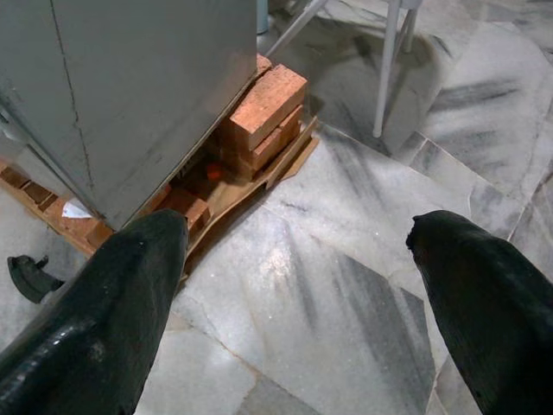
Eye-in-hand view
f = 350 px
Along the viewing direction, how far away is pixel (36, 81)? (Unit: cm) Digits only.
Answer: 32.7
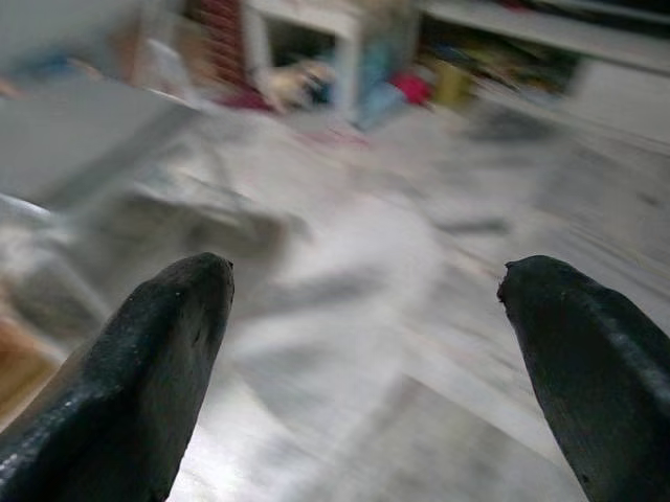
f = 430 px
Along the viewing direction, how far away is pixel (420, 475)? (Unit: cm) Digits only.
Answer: 76.3
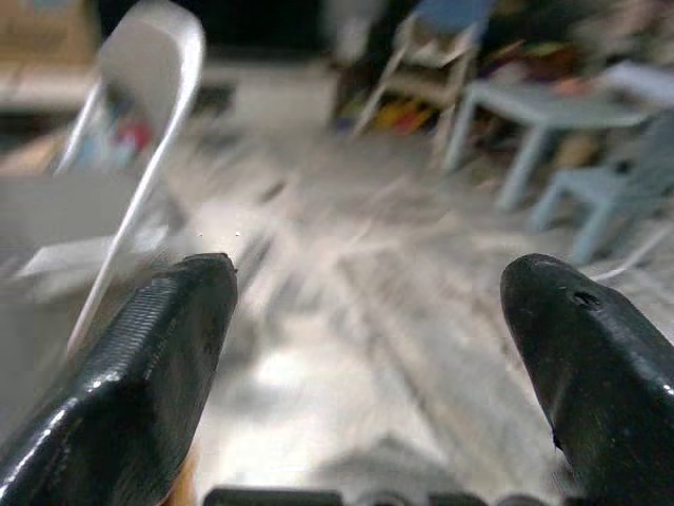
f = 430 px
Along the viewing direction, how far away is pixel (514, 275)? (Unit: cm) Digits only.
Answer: 9.9
